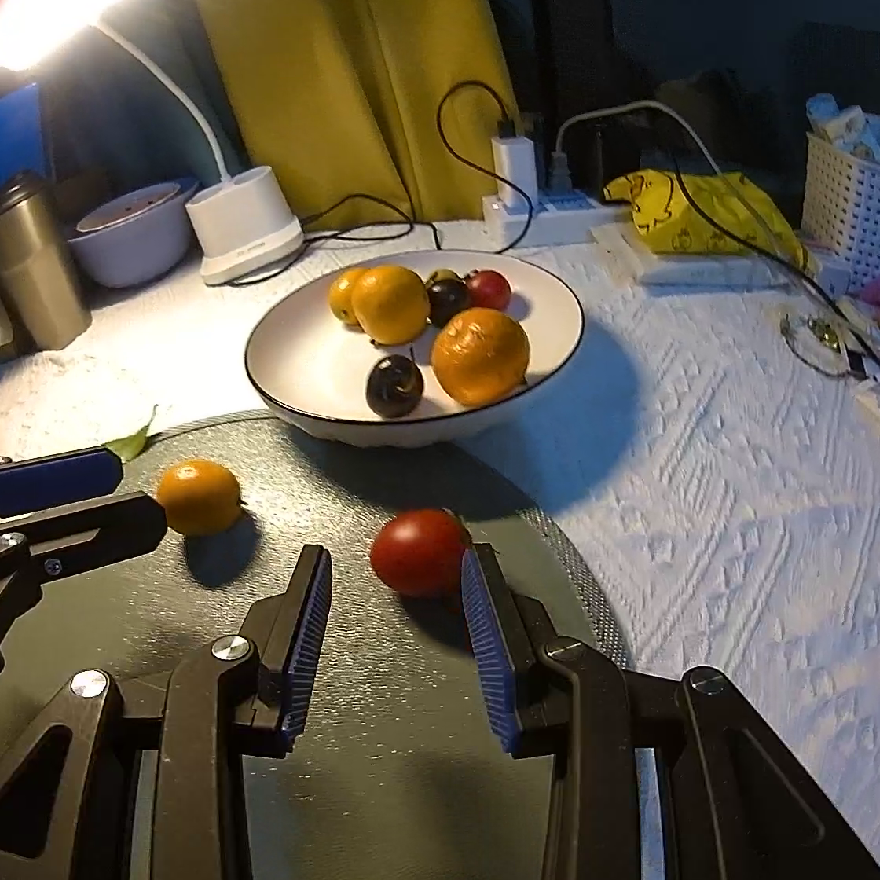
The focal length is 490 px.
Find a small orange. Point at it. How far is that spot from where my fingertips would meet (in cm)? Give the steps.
Where the fingertips would meet: pixel (400, 564), depth ~ 12.9 cm
Small orange: pixel (482, 347), depth ~ 19.6 cm
Ahead = object depth - fingertip depth = 19.6 - 12.9 = 6.7 cm
Right of the fingertips ~ 3.4 cm
Down from the fingertips ~ -7.1 cm
Total distance = sqrt(ahead**2 + right**2 + down**2) = sqrt(6.7**2 + 3.4**2 + (-7.1)**2) = 10.3 cm
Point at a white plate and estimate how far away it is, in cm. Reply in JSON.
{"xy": [308, 365], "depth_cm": 26.9}
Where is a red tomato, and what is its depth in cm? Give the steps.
Location: (417, 549)
Edges: (420, 510), (420, 596)
Apparent span = 596 - 510 = 86 px
Real span ~ 2.8 cm
Depth = focal length * real span / apparent span = 490 * 2.8 / 86 = 16.0 cm
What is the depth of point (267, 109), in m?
0.37
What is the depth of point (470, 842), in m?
0.10
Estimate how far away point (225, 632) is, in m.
0.16
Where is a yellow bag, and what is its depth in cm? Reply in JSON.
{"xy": [670, 226], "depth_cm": 26.3}
